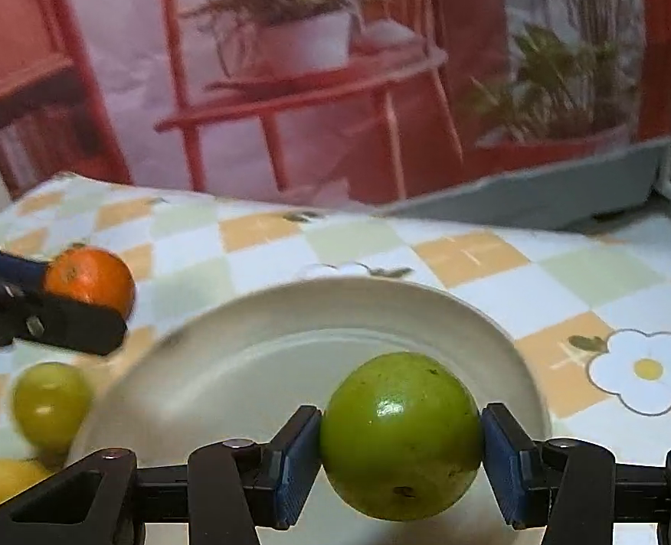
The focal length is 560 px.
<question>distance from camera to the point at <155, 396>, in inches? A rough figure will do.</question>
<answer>About 11 inches from the camera.</answer>
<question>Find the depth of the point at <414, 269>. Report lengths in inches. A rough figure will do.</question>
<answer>Close to 13 inches.</answer>
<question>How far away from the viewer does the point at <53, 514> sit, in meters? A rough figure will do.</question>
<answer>Looks like 0.07 meters.</answer>
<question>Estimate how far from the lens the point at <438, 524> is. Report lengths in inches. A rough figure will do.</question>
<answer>Estimated at 8 inches.</answer>
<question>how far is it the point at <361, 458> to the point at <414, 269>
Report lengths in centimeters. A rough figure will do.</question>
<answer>Approximately 22 centimeters.</answer>
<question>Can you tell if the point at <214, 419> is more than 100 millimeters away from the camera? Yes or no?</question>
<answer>Yes.</answer>
